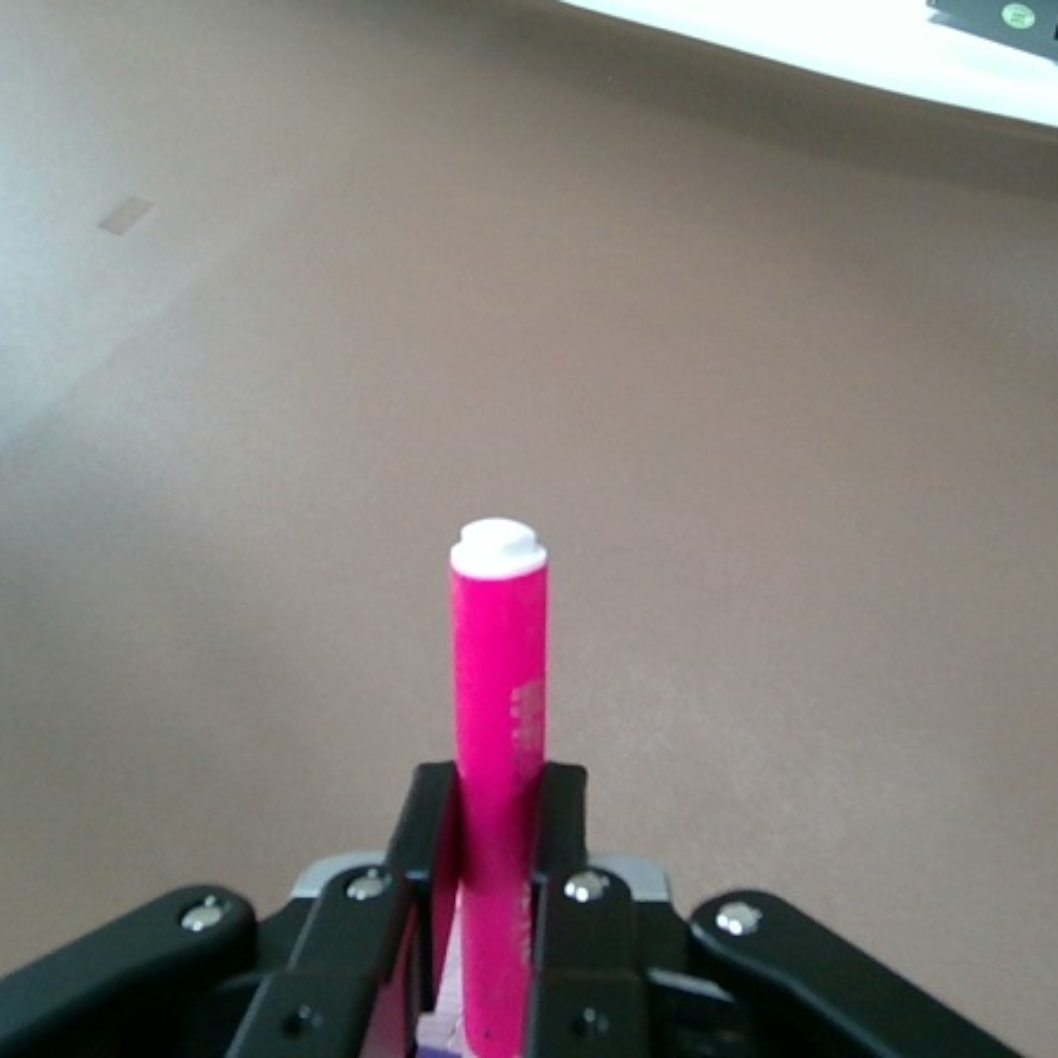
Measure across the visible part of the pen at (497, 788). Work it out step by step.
True size ≈ 1.2 cm
Endpoints: (459, 788), (537, 788)
Size in the image = 537 - 459 = 78 px
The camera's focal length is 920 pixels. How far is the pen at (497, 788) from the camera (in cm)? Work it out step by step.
Depth = focal length · true size / size in the image = 920 · 1.2 / 78 = 14.2 cm
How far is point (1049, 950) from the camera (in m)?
0.27
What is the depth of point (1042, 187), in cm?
43.1
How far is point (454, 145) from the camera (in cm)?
53.4
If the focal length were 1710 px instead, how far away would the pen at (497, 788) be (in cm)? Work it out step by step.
Depth = focal length · true size / size in the image = 1710 · 1.2 / 78 = 26.3 cm
